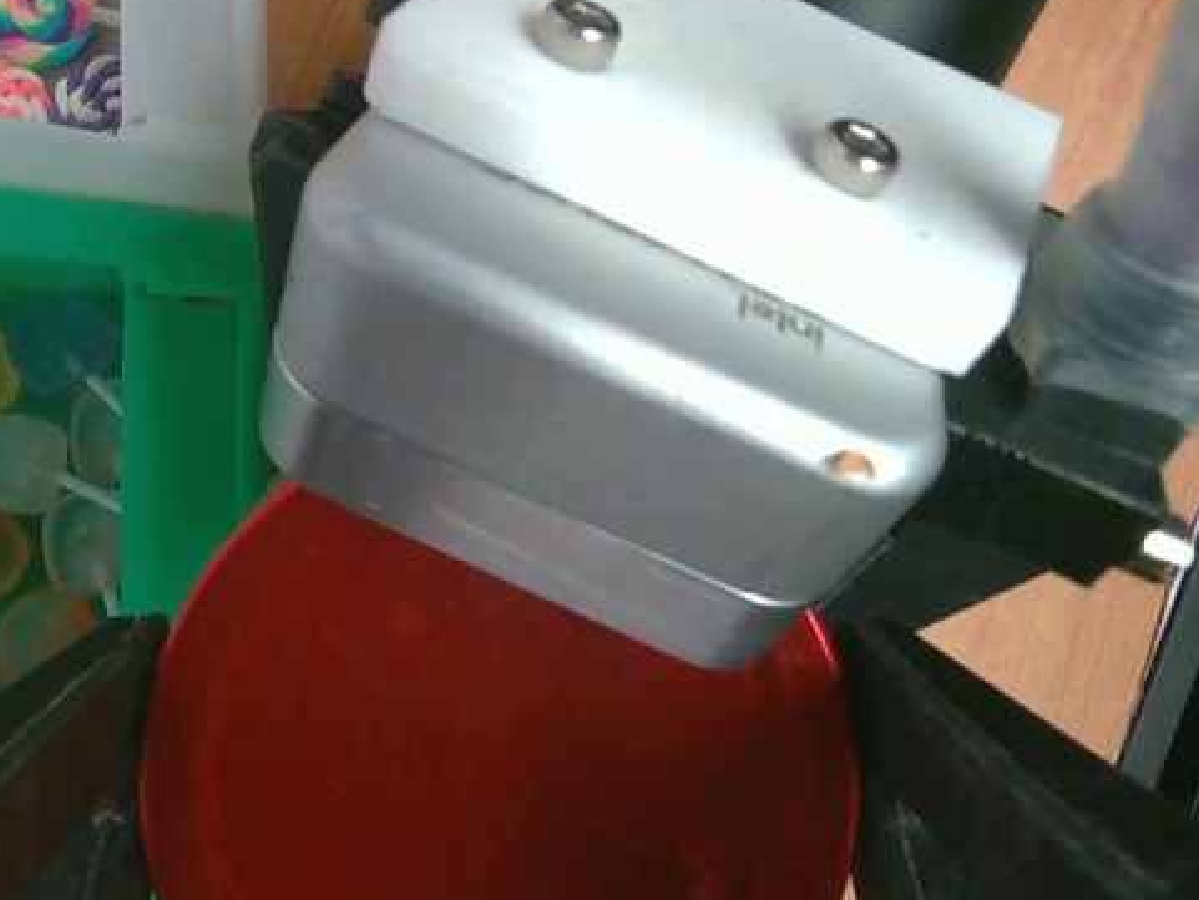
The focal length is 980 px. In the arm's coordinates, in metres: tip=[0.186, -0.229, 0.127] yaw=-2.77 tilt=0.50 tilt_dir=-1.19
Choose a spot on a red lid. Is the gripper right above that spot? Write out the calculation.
Red lid: at (392, 734)
Where the gripper would land: (503, 678)
Offset right in the image ≈ -0.009 m
Offset up in the image ≈ -0.002 m
Image right, in the arm's axes = (cos(yaw), sin(yaw)) = (cos(-2.77), sin(-2.77)) = (-0.932, -0.363)
Image up, in the arm's axes = (-sin(yaw), cos(yaw)) = (0.363, -0.932)
Move = offset right × image right + offset up × image up = -0.009 × (-0.932, -0.363) + (-0.002) × (0.363, -0.932) = (0.008, 0.005) m
Target = tip + move = (0.186, -0.229) + (0.008, 0.005) = (0.194, -0.224) m
Distance to move = √(0.008² + 0.005²) = 0.009 m
Lined up (within 0.02 m)? 0.009 < 0.02, so yes
